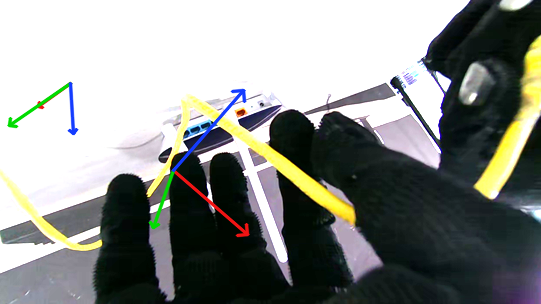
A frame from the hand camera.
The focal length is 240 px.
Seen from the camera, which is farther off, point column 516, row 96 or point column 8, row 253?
Ranking point column 516, row 96 and point column 8, row 253 by depth, the farther comes out as point column 8, row 253.
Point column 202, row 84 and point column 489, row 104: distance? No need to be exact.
Between point column 202, row 84 and point column 489, row 104, the distance is 224 mm.
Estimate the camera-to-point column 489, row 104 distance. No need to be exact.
From the viewpoint of this photo, point column 489, row 104 is 79 mm away.
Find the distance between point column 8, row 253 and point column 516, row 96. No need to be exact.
The estimated distance from point column 516, row 96 to point column 8, row 253 is 575 mm.
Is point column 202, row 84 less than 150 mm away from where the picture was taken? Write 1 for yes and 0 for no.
0
